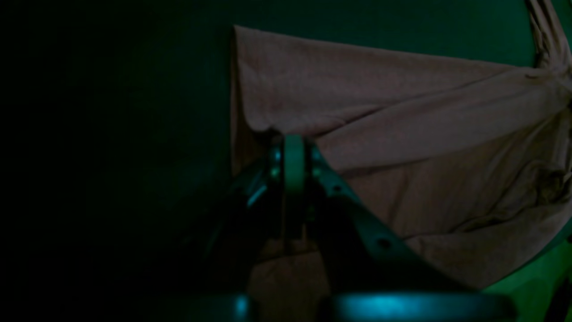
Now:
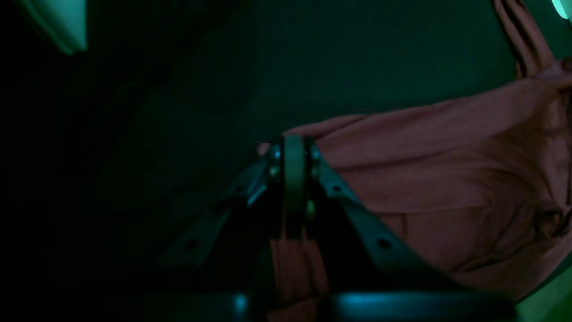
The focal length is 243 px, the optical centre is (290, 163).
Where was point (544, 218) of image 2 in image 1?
[546, 181]
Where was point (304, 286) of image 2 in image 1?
[272, 240]
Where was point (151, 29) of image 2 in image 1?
out of view
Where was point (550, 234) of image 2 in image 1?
[550, 200]
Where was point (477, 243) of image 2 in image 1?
[478, 202]
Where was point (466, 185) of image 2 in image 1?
[474, 134]
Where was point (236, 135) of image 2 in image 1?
[184, 15]
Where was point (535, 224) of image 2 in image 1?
[537, 187]
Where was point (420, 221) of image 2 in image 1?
[421, 170]
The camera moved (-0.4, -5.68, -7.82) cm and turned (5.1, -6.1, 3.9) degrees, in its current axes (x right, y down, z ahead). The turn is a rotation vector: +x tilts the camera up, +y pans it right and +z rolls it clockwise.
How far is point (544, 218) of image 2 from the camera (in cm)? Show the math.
In image 1: (546, 181)
Lens distortion: too large to triangulate
Depth by eye ≈ 35.7 cm
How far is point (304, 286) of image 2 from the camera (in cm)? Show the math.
In image 1: (272, 240)
Lens distortion: small
Corrected for the turn = (272, 240) rotated by (-5.1, 6.1, -3.9) degrees = (304, 265)
Disparity in y = 265 - 286 = -21 px
Pixels from centre = 265 - 163 = 102 px
Depth = (focal length × move down - pixels from centre × move ahead) / disparity = (243 × (-5.68) - 102 × (-7.82)) / (-21) = (-1380.24 - (-797.64)) / (-21) = -582.6 / (-21) = 27.7 cm
